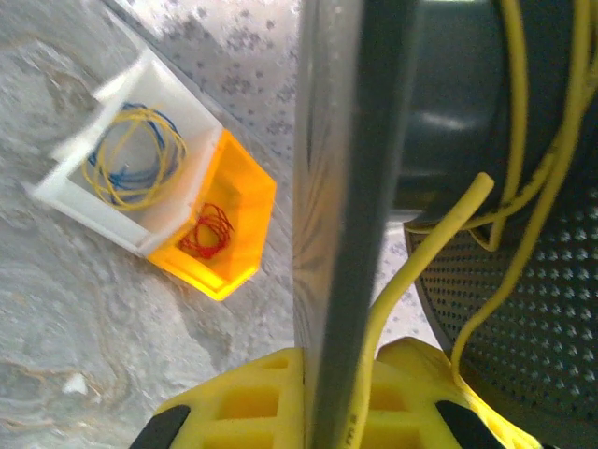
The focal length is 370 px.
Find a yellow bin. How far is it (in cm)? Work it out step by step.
Position in the image: (237, 184)
Edge pixels: (190, 283), (260, 167)
Apparent size = √((260 - 190)² + (283 - 167)²) = 135 px
Actual size ≈ 18.2 cm
Depth = focal length × actual size / apparent size = 370 × 18.2 / 135 = 49.9 cm
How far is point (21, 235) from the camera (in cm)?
32.3
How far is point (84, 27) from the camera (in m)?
0.41
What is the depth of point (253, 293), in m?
0.57
